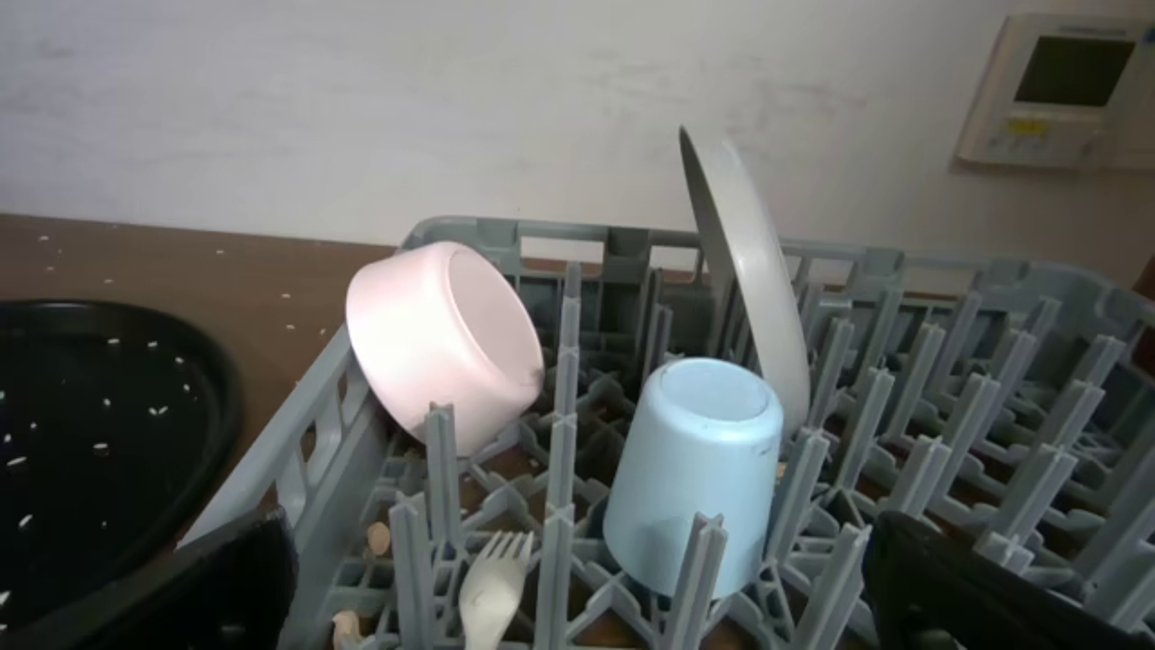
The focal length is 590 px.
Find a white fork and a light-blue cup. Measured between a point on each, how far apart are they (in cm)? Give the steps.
White fork: at (488, 602), depth ≈ 23.2 cm
Light-blue cup: at (699, 457), depth ≈ 22.2 cm
Difference in the image plane ≈ 10.1 cm
Depth difference = 23.2 - 22.2 = 1.0 cm
Total distance = sqrt(difference in the image plane^2 + depth difference^2) = sqrt(10.1^2 + 1.0^2) = 10.1 cm
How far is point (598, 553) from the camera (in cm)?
27.9
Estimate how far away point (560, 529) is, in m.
0.205
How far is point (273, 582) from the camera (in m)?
0.089
